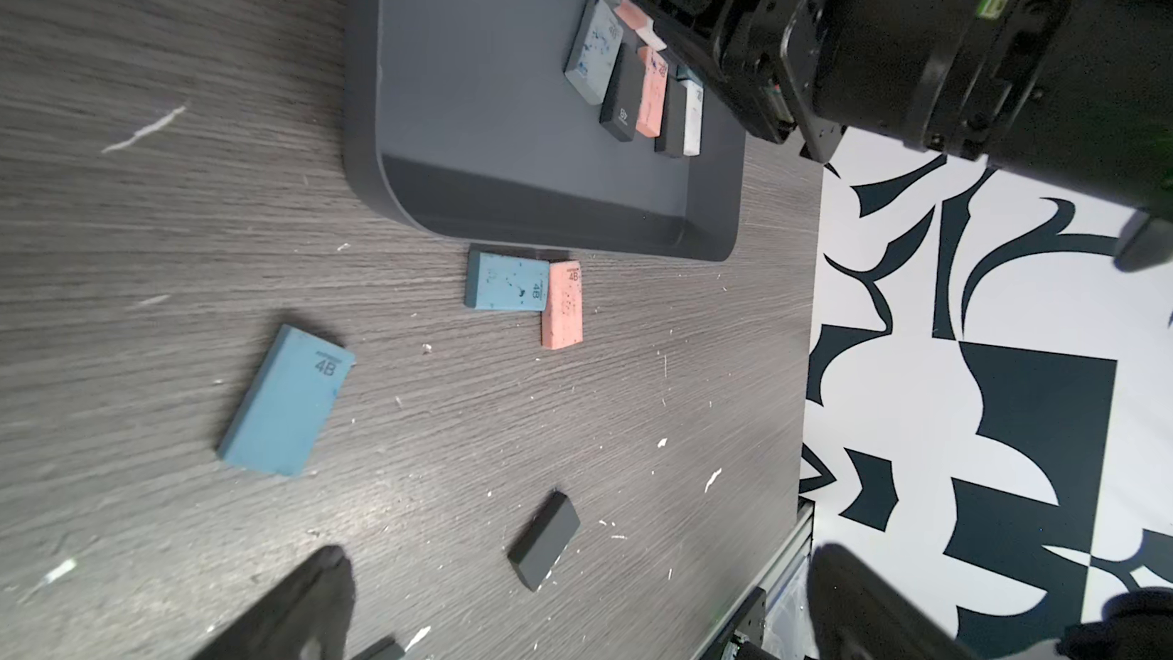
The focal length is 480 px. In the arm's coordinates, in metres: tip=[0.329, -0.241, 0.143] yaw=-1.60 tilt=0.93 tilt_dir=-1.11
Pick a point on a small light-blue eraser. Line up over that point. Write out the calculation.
Small light-blue eraser: at (291, 397)
Spot straight below the gripper: (322, 439)
Offset right in the image ≈ -0.009 m
Offset up in the image ≈ 0.017 m
Image right, in the arm's axes = (cos(yaw), sin(yaw)) = (cos(-1.60), sin(-1.60)) = (-0.029, -1.000)
Image up, in the arm's axes = (-sin(yaw), cos(yaw)) = (1.000, -0.029)
Move = offset right × image right + offset up × image up = -0.009 × (-0.029, -1.000) + 0.017 × (1.000, -0.029) = (0.017, 0.009) m
Target = tip + move = (0.329, -0.241) + (0.017, 0.009) = (0.346, -0.232) m
Distance to move = √(0.017² + 0.009²) = 0.019 m
Lined up to begin with (within 0.02 m)? 0.019 < 0.02, so yes
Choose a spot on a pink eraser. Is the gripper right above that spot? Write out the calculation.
Pink eraser: at (561, 323)
Spot straight below the gripper: (322, 439)
Offset right in the image ≈ 0.126 m
Offset up in the image ≈ 0.028 m
Image right, in the arm's axes = (cos(yaw), sin(yaw)) = (cos(-1.60), sin(-1.60)) = (-0.029, -1.000)
Image up, in the arm's axes = (-sin(yaw), cos(yaw)) = (1.000, -0.029)
Move = offset right × image right + offset up × image up = 0.126 × (-0.029, -1.000) + 0.028 × (1.000, -0.029) = (0.024, -0.127) m
Target = tip + move = (0.329, -0.241) + (0.024, -0.127) = (0.353, -0.368) m
Distance to move = √(0.024² + (-0.127)²) = 0.129 m
Lined up (within 0.02 m)? 0.129 ≥ 0.02, so no
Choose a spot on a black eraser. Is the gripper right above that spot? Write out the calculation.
Black eraser: at (552, 530)
Spot straight below the gripper: (322, 439)
Offset right in the image ≈ 0.121 m
Offset up in the image ≈ -0.083 m
Image right, in the arm's axes = (cos(yaw), sin(yaw)) = (cos(-1.60), sin(-1.60)) = (-0.029, -1.000)
Image up, in the arm's axes = (-sin(yaw), cos(yaw)) = (1.000, -0.029)
Move = offset right × image right + offset up × image up = 0.121 × (-0.029, -1.000) + (-0.083) × (1.000, -0.029) = (-0.087, -0.119) m
Target = tip + move = (0.329, -0.241) + (-0.087, -0.119) = (0.242, -0.360) m
Distance to move = √((-0.087)² + (-0.119)²) = 0.147 m
Lined up (within 0.02 m)? 0.147 ≥ 0.02, so no
